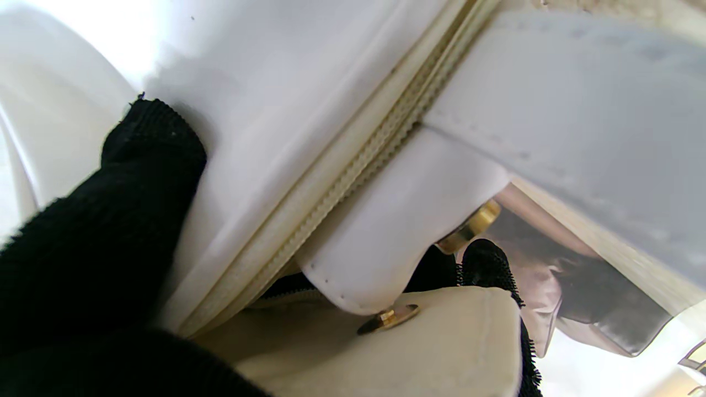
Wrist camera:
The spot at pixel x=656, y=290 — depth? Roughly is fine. Depth: 39 cm.
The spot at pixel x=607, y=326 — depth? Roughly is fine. Depth: 45 cm.
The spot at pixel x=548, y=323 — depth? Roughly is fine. Depth: 45 cm.
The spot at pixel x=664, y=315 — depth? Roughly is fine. Depth: 45 cm.
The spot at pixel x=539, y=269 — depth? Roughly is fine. Depth: 45 cm.
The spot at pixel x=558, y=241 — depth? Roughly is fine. Depth: 44 cm.
